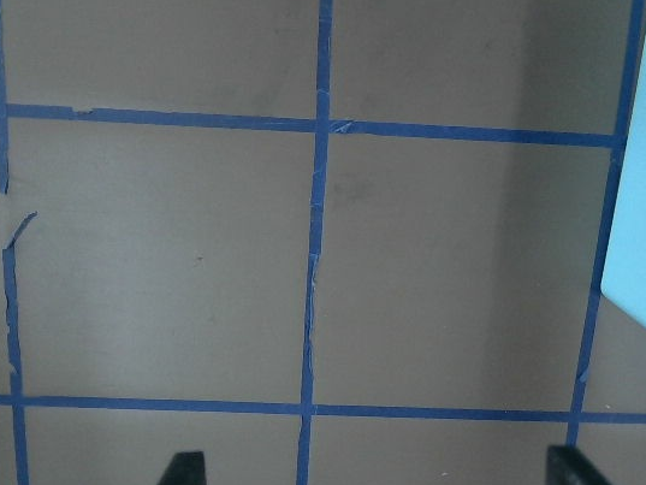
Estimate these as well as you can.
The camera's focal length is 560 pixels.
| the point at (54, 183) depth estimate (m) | 0.444 |
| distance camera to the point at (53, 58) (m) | 0.426 |
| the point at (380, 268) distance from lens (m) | 0.462 |
